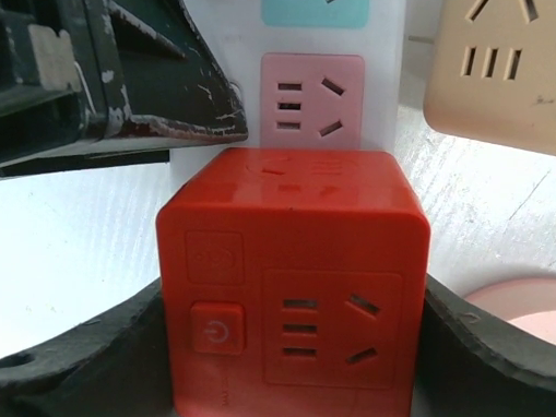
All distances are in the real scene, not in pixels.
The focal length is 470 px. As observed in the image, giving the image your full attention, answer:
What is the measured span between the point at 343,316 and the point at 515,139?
0.219 feet

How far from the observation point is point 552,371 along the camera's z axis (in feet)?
0.211

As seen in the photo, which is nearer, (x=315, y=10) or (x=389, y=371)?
(x=389, y=371)

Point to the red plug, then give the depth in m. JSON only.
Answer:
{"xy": [293, 287], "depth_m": 0.101}

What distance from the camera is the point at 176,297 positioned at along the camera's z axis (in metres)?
0.105

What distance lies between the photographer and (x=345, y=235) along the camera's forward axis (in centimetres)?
9.7

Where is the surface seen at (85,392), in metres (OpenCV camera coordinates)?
(-0.028, 0.027, 0.069)

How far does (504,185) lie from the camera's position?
0.181 m

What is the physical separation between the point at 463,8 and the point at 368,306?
0.286ft

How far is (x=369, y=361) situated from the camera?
10.4 cm

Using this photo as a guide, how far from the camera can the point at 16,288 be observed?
0.223 metres

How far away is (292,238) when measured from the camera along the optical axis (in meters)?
0.099

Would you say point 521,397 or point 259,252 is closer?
point 521,397

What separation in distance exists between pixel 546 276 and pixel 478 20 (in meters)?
0.116

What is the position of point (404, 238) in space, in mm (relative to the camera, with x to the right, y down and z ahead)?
(27, 6, 97)

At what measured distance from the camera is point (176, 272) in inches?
4.08

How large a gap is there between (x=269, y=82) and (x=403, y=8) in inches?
1.88
